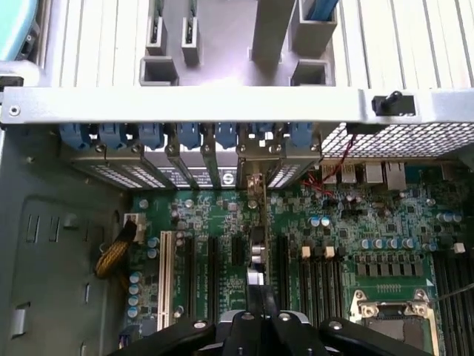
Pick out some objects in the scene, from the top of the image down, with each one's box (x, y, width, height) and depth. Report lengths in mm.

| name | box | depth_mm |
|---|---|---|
| blue plastic clip | [177, 122, 24, 28] | 156 |
| blue plastic clip | [215, 122, 22, 27] | 157 |
| blue plastic clip | [290, 122, 23, 26] | 159 |
| blue plastic clip | [99, 123, 28, 27] | 155 |
| blue plastic clip | [138, 123, 26, 27] | 156 |
| blue plastic clip | [59, 124, 32, 27] | 156 |
| red wire | [302, 135, 54, 62] | 271 |
| green motherboard | [127, 167, 344, 188] | 249 |
| light blue round object | [453, 214, 9, 9] | 273 |
| light blue round object | [310, 216, 11, 12] | 264 |
| light blue round object | [321, 217, 9, 10] | 263 |
| light blue round object | [147, 237, 11, 11] | 260 |
| light blue round object | [402, 238, 12, 11] | 260 |
| light blue round object | [373, 239, 10, 10] | 261 |
| light blue round object | [387, 239, 11, 10] | 260 |
| light blue round object | [129, 271, 12, 13] | 254 |
| light blue round object | [128, 284, 11, 11] | 251 |
| light blue round object | [128, 295, 11, 11] | 249 |
| light blue round object | [127, 306, 11, 12] | 247 |

